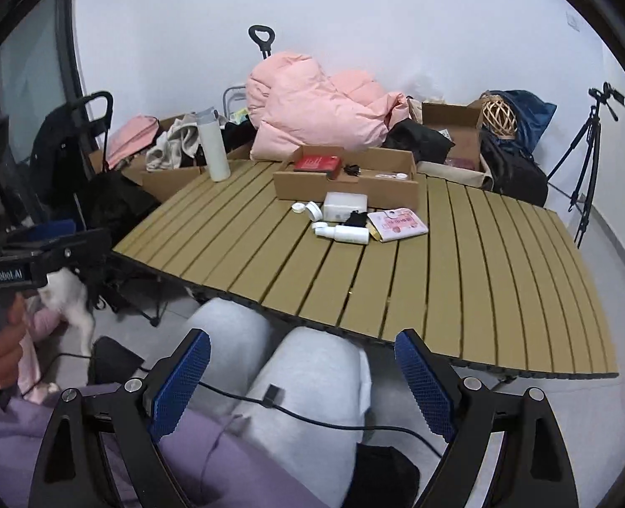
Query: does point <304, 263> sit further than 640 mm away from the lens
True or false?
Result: False.
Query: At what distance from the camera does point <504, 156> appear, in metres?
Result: 0.585 m.
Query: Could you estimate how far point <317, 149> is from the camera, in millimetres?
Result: 680 mm.
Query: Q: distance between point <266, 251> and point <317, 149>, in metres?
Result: 0.381 m.
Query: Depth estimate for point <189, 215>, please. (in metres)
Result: 0.581 m.
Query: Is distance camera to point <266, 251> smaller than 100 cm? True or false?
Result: True.
